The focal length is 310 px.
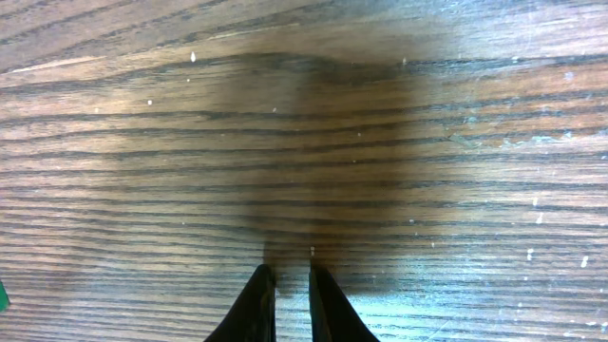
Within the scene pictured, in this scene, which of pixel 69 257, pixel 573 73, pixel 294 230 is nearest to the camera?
pixel 573 73

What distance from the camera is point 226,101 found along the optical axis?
0.09 m

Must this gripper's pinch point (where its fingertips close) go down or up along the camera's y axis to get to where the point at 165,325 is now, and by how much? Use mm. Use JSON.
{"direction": "down", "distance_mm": 24}

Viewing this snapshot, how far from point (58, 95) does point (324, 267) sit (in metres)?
0.10

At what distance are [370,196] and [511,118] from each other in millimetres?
39

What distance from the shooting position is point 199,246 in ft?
0.33

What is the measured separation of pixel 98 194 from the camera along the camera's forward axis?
0.339 feet

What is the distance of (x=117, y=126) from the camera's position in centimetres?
9.4

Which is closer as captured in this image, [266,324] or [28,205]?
[266,324]

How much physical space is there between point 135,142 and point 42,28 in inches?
1.63

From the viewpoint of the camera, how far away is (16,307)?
128 millimetres

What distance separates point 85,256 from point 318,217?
9.0cm

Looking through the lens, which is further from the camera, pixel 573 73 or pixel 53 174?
pixel 53 174

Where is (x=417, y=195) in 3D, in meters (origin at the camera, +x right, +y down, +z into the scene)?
(0.031, 0.007, 0.083)

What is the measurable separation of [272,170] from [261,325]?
0.04 m

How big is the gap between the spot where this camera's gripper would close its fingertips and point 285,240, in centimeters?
1.4

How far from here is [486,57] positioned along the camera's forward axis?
7.1 centimetres

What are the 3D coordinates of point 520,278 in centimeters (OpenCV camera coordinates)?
(6.1, 3.0, 8.5)

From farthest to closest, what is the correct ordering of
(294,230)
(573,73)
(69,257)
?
(69,257) → (294,230) → (573,73)

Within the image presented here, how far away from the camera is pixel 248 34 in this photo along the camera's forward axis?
7.9 cm

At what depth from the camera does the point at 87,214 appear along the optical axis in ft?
0.35

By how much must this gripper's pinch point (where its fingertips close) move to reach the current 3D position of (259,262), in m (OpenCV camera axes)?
(-0.013, -0.005, 0.004)

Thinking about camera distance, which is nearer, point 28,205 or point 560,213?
point 560,213

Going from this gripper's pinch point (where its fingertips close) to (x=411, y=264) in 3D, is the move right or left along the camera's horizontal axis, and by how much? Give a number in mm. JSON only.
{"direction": "right", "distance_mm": 32}

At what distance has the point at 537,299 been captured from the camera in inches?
3.38

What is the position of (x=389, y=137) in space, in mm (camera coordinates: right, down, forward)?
(23, -8, 80)
